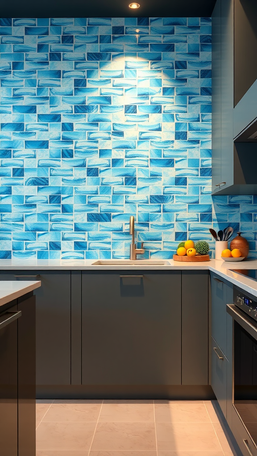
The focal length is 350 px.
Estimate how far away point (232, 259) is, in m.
2.645
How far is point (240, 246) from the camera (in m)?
2.797
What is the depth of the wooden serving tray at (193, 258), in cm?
269.5
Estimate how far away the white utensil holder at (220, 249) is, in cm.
282.8
